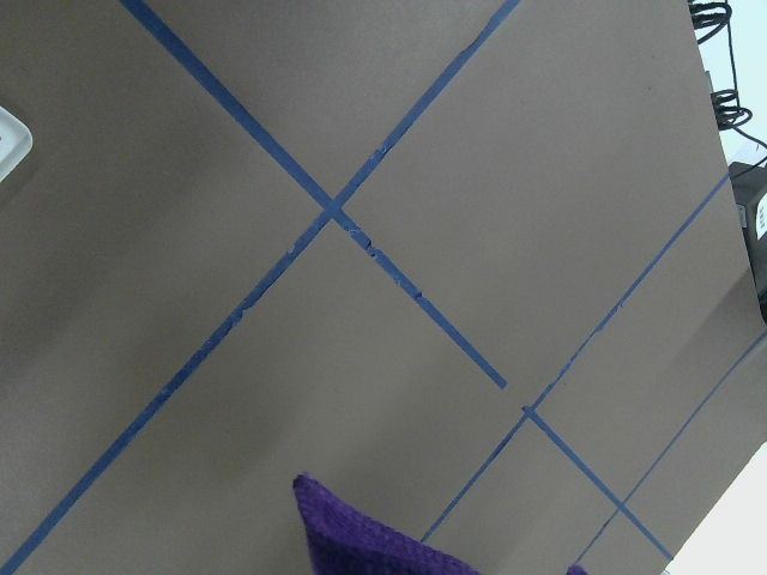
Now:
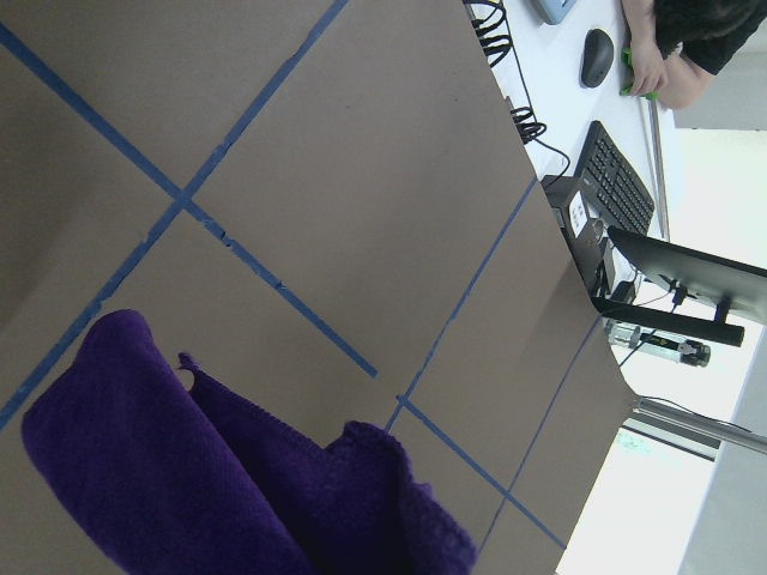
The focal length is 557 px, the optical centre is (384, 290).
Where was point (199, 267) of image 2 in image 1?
[341, 277]
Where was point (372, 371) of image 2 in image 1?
[501, 382]
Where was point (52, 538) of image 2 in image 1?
[181, 520]
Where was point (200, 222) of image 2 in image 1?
[347, 231]
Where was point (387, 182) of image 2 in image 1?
[552, 185]
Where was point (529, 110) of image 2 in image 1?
[732, 93]
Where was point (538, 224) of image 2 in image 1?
[717, 229]
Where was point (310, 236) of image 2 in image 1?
[459, 245]
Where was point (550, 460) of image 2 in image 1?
[675, 475]
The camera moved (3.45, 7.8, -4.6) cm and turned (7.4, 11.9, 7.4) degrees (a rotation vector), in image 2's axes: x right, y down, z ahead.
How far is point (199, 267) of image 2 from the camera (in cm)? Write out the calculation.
In image 1: (341, 277)
Lens distortion: small
Corrected for the turn = (341, 277) rotated by (-7.4, -11.9, -7.4) degrees = (224, 364)
Disparity in y = 364 - 267 = 97 px
Pixels from centre = 364 - 290 = 74 px
Depth = (focal length × move down - pixels from centre × move ahead) / disparity = (557 × 7.8 - 74 × (-4.6)) / 97 = (4344.6 - (-340.4)) / 97 = 4685 / 97 = 48.3 cm
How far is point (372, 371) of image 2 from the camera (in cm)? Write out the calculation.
In image 1: (501, 382)
Lens distortion: small
Corrected for the turn = (501, 382) rotated by (-7.4, -11.9, -7.4) degrees = (401, 446)
Disparity in y = 446 - 371 = 75 px
Pixels from centre = 446 - 290 = 156 px
Depth = (focal length × move down - pixels from centre × move ahead) / disparity = (557 × 7.8 - 156 × (-4.6)) / 75 = (4344.6 - (-717.6)) / 75 = 5062.2 / 75 = 67.5 cm
